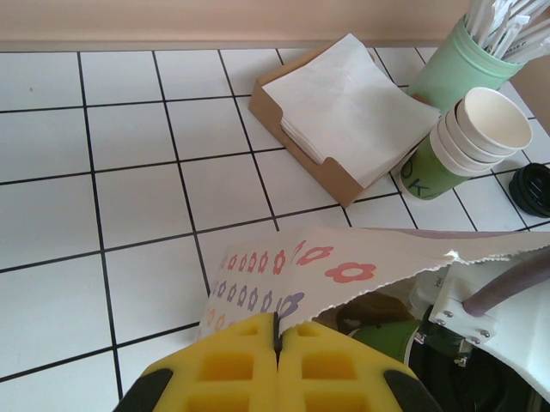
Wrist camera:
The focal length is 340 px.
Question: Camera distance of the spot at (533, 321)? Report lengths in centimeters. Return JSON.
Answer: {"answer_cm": 14.4}

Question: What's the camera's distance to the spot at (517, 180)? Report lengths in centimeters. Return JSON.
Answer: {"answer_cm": 53.5}

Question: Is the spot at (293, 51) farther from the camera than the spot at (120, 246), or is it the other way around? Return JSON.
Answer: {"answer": "spot at (293, 51)"}

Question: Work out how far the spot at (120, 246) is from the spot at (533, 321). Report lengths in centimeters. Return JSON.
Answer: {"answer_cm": 35.8}

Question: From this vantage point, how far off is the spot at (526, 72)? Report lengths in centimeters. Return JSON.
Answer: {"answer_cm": 71.7}

